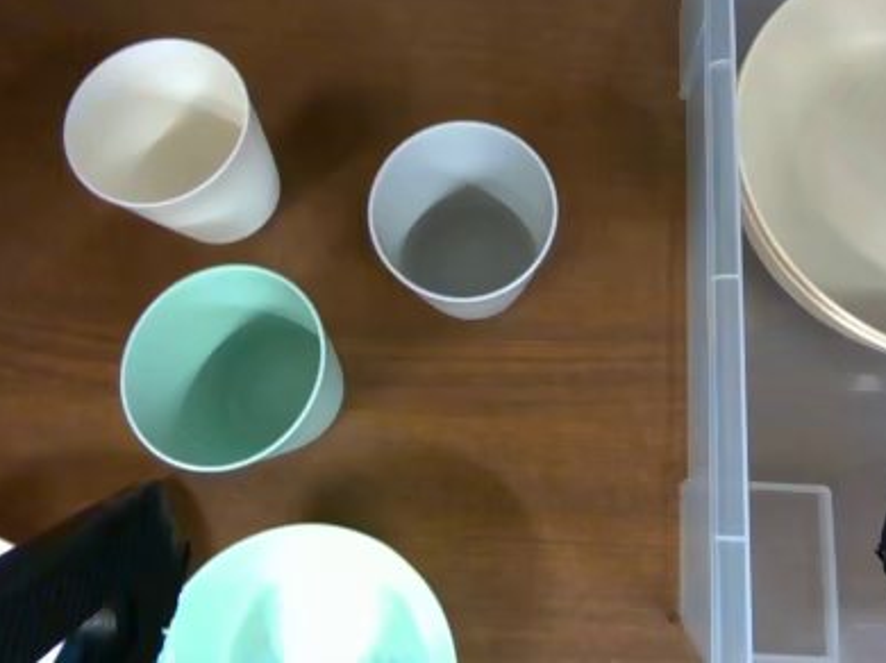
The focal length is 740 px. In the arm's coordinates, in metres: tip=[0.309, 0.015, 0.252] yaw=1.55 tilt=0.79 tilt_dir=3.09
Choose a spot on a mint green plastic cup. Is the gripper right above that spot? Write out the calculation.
Mint green plastic cup: pixel (232, 368)
Spot straight below the gripper: (521, 510)
Error right in the image ~ -0.138 m
Error up in the image ~ 0.062 m
Image right, in the arm's axes = (cos(yaw), sin(yaw)) = (cos(1.55), sin(1.55)) = (0.021, 1.000)
Image up, in the arm's axes = (-sin(yaw), cos(yaw)) = (-1.000, 0.021)
Move = error right * image right + error up * image up = -0.138 * (0.021, 1.000) + 0.062 * (-1.000, 0.021) = (-0.065, -0.137) m
Target = tip + move = (0.309, 0.015) + (-0.065, -0.137) = (0.244, -0.122) m
Length of the move = sqrt((-0.065)**2 + (-0.137)**2) = 0.152 m
Lined up (within 0.02 m)? 0.152 >= 0.02, so no
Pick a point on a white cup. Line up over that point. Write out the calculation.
White cup: pixel (166, 150)
Spot straight below the gripper: (521, 510)
Error right in the image ~ -0.176 m
Error up in the image ~ 0.163 m
Image right, in the arm's axes = (cos(yaw), sin(yaw)) = (cos(1.55), sin(1.55)) = (0.021, 1.000)
Image up, in the arm's axes = (-sin(yaw), cos(yaw)) = (-1.000, 0.021)
Move = error right * image right + error up * image up = -0.176 * (0.021, 1.000) + 0.163 * (-1.000, 0.021) = (-0.167, -0.173) m
Target = tip + move = (0.309, 0.015) + (-0.167, -0.173) = (0.142, -0.158) m
Length of the move = sqrt((-0.167)**2 + (-0.173)**2) = 0.240 m
Already lined up (within 0.02 m)? 0.240 >= 0.02, so no
